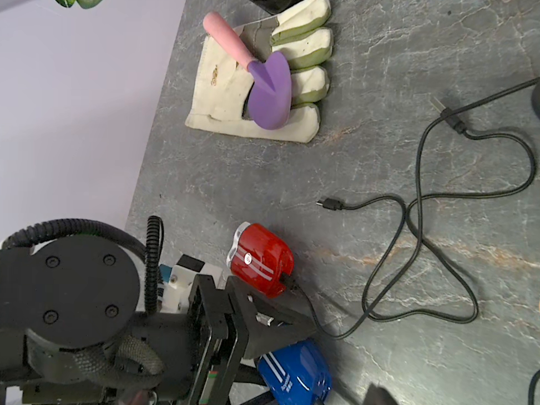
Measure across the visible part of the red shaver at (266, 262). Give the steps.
Actual span ≈ 6.3 cm
Opposite edges: (233, 240), (286, 276)
Apparent span = √((286 - 233)² + (276 - 240)²) = 64 px
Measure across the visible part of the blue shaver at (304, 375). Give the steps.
Actual span ≈ 4.7 cm
Opposite edges: (272, 392), (327, 365)
Apparent span = √((327 - 272)² + (392 - 365)²) = 61 px
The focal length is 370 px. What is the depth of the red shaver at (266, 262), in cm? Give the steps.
Depth = focal length · actual span / apparent span = 370 · 6.3 / 64 = 36.4 cm
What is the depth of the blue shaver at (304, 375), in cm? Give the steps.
Depth = focal length · actual span / apparent span = 370 · 4.7 / 61 = 28.5 cm
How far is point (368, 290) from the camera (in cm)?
29.2
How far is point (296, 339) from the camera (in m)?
0.285
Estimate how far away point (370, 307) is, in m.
0.268
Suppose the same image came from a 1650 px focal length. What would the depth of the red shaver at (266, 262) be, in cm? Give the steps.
Depth = focal length · actual span / apparent span = 1650 · 6.3 / 64 = 162.4 cm
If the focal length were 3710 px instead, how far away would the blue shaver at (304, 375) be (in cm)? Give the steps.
Depth = focal length · actual span / apparent span = 3710 · 4.7 / 61 = 285.9 cm
